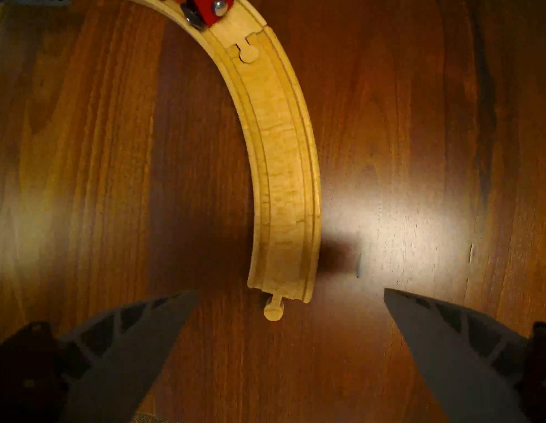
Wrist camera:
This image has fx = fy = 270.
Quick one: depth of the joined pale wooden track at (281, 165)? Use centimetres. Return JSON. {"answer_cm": 15.7}
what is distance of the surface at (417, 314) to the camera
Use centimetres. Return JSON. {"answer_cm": 8.2}
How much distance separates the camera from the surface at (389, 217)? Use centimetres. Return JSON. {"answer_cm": 16.2}
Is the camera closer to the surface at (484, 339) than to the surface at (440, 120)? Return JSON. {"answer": true}
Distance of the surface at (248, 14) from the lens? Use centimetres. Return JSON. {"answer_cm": 15.6}
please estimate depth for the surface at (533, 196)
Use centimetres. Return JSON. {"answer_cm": 15.0}
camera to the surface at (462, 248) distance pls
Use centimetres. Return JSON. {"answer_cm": 15.8}
